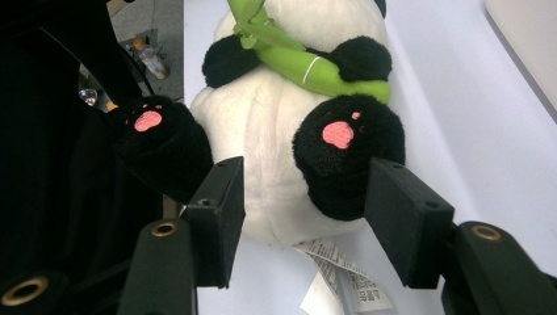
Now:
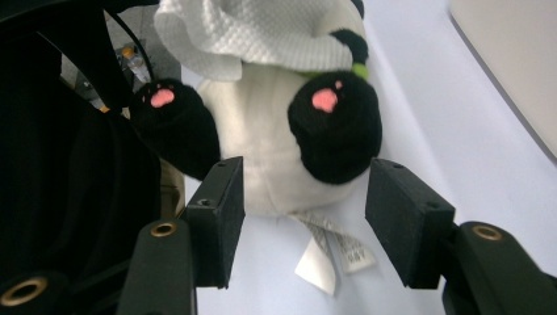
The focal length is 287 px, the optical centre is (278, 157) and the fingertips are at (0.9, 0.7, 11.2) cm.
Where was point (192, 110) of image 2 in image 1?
[182, 136]
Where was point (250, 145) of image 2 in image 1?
[250, 174]
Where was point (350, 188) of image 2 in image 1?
[362, 221]
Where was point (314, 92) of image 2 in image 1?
[326, 125]
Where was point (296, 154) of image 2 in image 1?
[302, 189]
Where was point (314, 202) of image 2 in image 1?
[323, 235]
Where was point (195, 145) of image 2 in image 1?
[185, 174]
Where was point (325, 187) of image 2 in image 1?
[334, 222]
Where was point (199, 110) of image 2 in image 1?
[190, 135]
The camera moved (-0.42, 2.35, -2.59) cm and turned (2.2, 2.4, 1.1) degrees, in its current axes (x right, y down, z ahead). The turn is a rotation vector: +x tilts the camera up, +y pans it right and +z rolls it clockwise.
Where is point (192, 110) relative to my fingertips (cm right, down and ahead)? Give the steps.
Match in image 1: (182, 136)
Lens distortion: small
With the camera's turn undone = (182, 136) rotated by (-2.2, -2.4, -1.1) degrees = (168, 149)
Parallax in y = 149 − 110 = 39 px
Pixels from centre = 149 − 157 = -8 px
Depth = (focal length × move down − pixels from centre × move ahead) / parallax = (287 × 2.35 − (-8) × (-2.59)) / 39 = (674.45 − 20.72) / 39 = 653.73 / 39 = 16.8 cm
Right of the camera = (x − centre x) × depth / focal length = (192 − 278) × 16.8 / 287 = -5.0 cm
Down from the camera = (y − centre y) × depth / focal length = (110 − 157) × 16.8 / 287 = -2.8 cm
From the fingertips = (right, down, depth) − fingertips = (-5.0, -2.8, 16.8) − (0.9, 0.7, 11.2) = (-5.9, -3.5, 5.6) cm
Would the fingertips close on that exact spot? no
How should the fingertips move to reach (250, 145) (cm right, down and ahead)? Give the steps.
Match in image 1: (250, 174)
Lens distortion: small
With the camera's turn undone = (250, 174) rotated by (-2.2, -2.4, -1.1) degrees = (238, 186)
Parallax in y = 186 − 145 = 41 px
Pixels from centre = 186 − 157 = 29 px
Depth = (focal length × move down − pixels from centre × move ahead) / parallax = (287 × 2.35 − 29 × (-2.59)) / 41 = (674.45 − (-75.11)) / 41 = 749.56 / 41 = 18.3 cm
Right of the camera = (x − centre x) × depth / focal length = (250 − 278) × 18.3 / 287 = -1.8 cm
Down from the camera = (y − centre y) × depth / focal length = (145 − 157) × 18.3 / 287 = -0.8 cm
From the fingertips = (right, down, depth) − fingertips = (-1.8, -0.8, 18.3) − (0.9, 0.7, 11.2) = (-2.7, -1.5, 7.1) cm
Would the fingertips close on that exact spot? no
